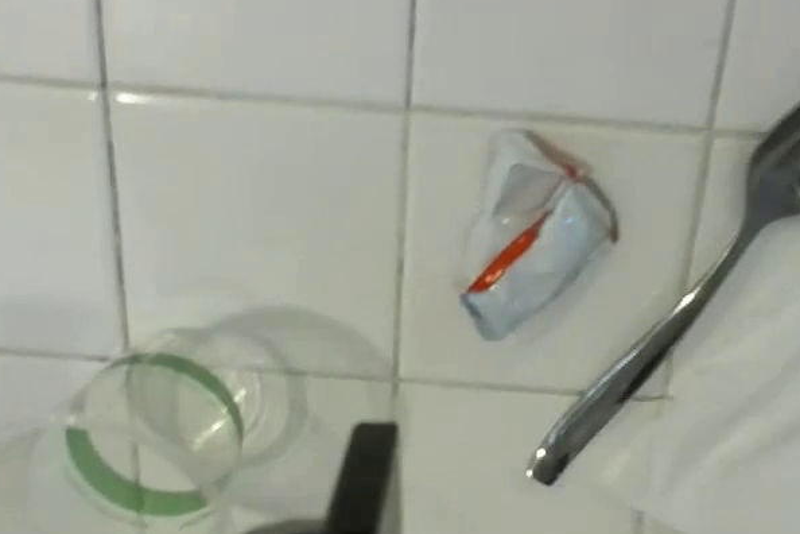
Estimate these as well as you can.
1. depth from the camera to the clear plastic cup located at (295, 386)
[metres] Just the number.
0.408
